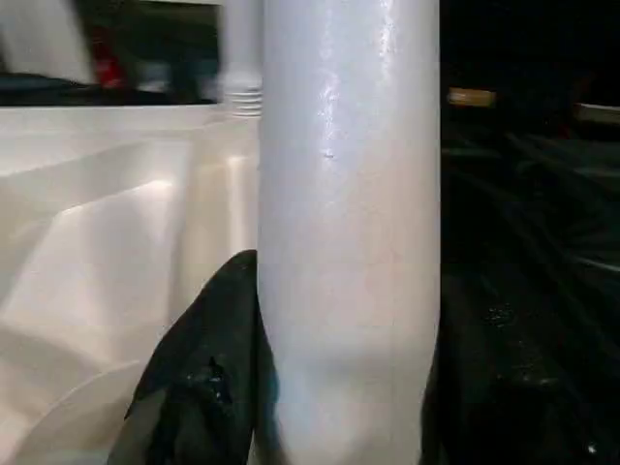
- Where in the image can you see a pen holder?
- I don't see the pen holder anywhere in the frame.
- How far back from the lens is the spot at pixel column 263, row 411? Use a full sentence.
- The spot at pixel column 263, row 411 has a depth from the camera of 8.0 centimetres.
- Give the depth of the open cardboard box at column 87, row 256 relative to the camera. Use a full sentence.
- I can't answer that: there isn't an open cardboard box in the photo.
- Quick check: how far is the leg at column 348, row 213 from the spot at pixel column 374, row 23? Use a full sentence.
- The segment joining the leg at column 348, row 213 and the spot at pixel column 374, row 23 has a length of 3.6 centimetres.
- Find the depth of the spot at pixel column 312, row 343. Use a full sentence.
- The spot at pixel column 312, row 343 sits 7.3 centimetres from the camera.
